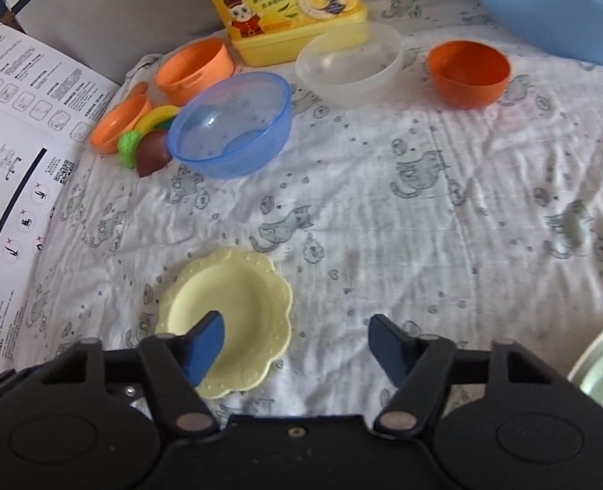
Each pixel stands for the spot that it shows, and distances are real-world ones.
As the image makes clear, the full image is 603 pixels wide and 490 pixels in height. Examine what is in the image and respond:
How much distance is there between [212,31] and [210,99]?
27.8cm

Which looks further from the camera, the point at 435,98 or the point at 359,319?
the point at 435,98

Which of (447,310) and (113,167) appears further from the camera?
(113,167)

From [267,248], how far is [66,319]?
0.215 meters

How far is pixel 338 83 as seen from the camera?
0.942 feet

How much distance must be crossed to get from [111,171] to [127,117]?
0.092 meters

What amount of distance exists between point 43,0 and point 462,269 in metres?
0.764

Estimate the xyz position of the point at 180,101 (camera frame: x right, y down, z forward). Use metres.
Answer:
(-0.134, -0.158, 0.345)

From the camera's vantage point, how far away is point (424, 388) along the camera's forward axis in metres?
0.067

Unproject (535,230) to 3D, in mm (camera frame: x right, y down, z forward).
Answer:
(144, -8, 178)

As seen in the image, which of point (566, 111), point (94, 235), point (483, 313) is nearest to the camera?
point (483, 313)

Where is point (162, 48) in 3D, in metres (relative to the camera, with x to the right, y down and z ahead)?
(-0.235, -0.332, 0.488)

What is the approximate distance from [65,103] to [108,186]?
0.981ft

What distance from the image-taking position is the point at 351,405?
0.168 metres

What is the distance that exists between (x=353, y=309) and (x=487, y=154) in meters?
0.142

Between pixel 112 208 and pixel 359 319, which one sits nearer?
pixel 359 319

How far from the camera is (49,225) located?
15.71 inches

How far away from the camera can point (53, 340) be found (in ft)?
0.868

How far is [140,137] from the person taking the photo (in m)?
0.325

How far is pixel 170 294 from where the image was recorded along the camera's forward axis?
0.758 feet

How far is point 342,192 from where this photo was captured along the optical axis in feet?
0.771

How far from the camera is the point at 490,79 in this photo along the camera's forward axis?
223 millimetres

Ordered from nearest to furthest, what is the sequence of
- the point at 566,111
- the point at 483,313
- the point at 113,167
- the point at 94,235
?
the point at 483,313 < the point at 566,111 < the point at 94,235 < the point at 113,167
